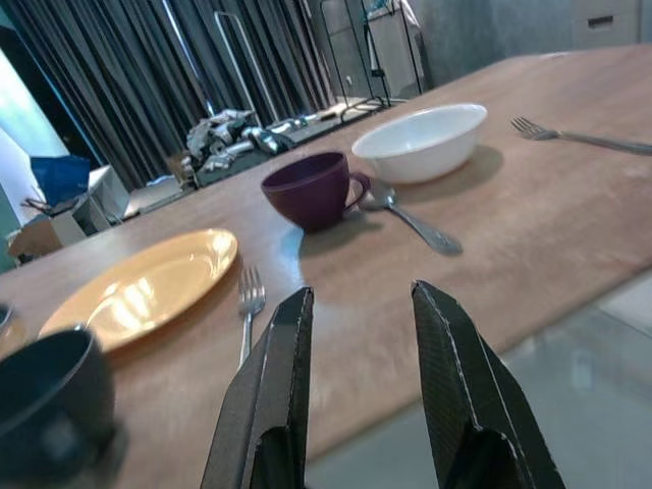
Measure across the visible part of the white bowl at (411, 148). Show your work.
Real size: about 12.1 cm
Opposite edges: (369, 163), (479, 127)
Size in pixels = sqrt((479 - 369)^2 + (163 - 127)^2) = 116 px
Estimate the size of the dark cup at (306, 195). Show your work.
Real size: about 8.7 cm
Opposite edges: (285, 218), (345, 156)
Size in pixels = sqrt((345 - 285)^2 + (218 - 156)^2) = 86 px
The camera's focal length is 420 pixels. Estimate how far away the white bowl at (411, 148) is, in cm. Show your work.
Distance = focal length * real size / size in pixels = 420 * 12.1 / 116 = 43.8 cm
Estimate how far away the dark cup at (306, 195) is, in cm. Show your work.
Distance = focal length * real size / size in pixels = 420 * 8.7 / 86 = 42.5 cm
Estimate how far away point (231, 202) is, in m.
0.651
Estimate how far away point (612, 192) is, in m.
0.315
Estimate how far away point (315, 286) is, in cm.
34.1
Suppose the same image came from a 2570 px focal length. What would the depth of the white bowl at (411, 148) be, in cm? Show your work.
Distance = focal length * real size / size in pixels = 2570 * 12.1 / 116 = 268.1 cm
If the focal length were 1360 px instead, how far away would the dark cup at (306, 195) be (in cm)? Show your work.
Distance = focal length * real size / size in pixels = 1360 * 8.7 / 86 = 137.6 cm
